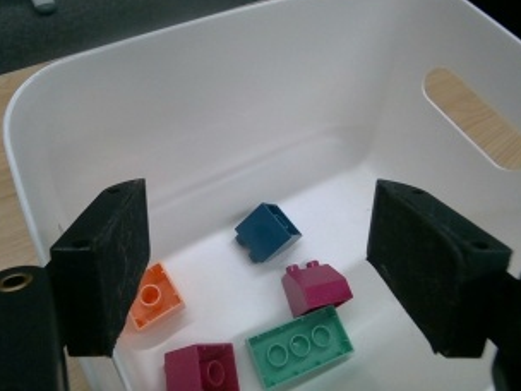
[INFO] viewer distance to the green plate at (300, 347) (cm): 23.5
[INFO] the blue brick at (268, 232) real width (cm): 3.5
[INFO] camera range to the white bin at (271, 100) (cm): 26.3
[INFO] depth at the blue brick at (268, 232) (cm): 25.7
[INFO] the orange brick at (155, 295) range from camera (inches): 9.1
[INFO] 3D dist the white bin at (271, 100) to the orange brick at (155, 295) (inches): 6.0
